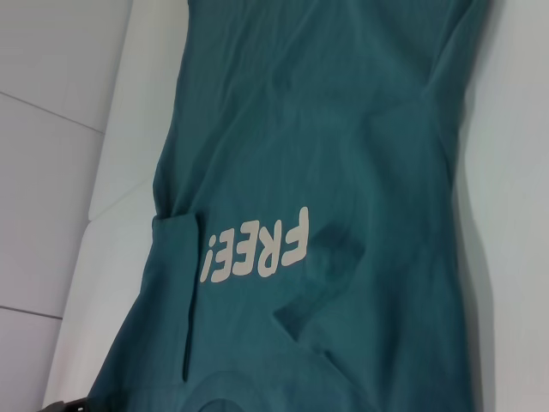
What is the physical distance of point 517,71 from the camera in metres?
0.306

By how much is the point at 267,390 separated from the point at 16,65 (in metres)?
0.966

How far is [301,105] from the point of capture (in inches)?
19.13

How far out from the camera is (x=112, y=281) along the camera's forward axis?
81.0 cm

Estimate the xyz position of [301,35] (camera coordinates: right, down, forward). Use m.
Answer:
(0.022, -0.174, 0.526)

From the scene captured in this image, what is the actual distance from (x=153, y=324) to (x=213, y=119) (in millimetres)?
256

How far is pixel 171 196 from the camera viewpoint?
0.676 m

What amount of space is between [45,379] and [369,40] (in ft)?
2.785

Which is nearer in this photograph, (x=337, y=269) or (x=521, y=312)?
(x=521, y=312)

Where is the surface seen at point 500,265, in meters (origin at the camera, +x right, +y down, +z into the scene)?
(0.117, 0.030, 0.278)

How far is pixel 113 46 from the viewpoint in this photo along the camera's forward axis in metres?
1.248

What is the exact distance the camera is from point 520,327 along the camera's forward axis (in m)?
0.260

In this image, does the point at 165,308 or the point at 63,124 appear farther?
the point at 63,124

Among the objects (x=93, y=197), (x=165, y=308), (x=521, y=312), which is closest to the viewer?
(x=521, y=312)

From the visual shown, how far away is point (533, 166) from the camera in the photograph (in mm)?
280

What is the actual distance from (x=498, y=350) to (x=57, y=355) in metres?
0.863

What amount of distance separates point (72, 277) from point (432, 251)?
2.928ft

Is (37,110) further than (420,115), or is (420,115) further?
(37,110)

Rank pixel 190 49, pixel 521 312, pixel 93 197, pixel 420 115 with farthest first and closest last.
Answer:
pixel 93 197 > pixel 190 49 > pixel 420 115 > pixel 521 312

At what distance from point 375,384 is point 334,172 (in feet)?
0.570

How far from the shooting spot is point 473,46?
334 mm

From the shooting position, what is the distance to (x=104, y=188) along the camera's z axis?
1015 mm

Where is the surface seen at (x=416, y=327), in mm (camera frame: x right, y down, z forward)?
(76, 66, 291)
